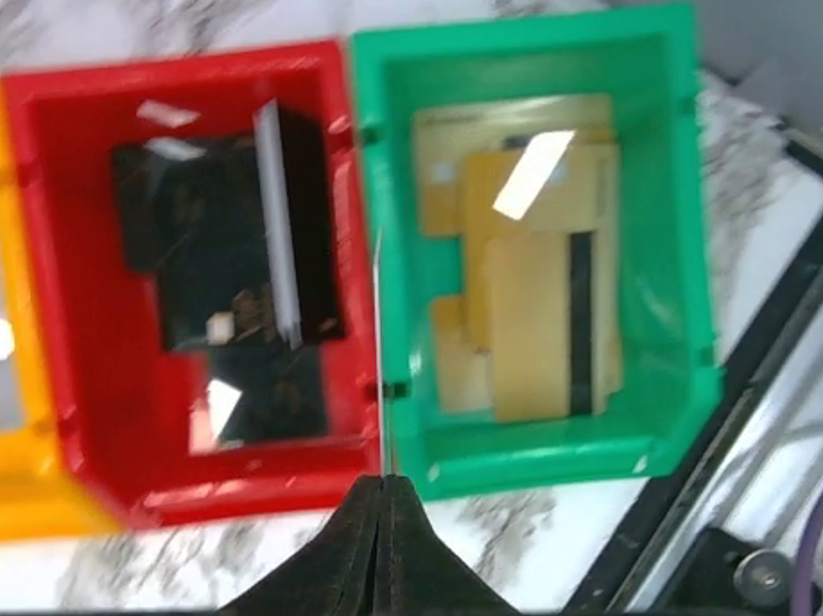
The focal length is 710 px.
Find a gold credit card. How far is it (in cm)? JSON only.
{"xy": [526, 264], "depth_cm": 31.3}
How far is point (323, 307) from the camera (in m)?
0.293
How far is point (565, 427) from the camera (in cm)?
32.0
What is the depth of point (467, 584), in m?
0.088
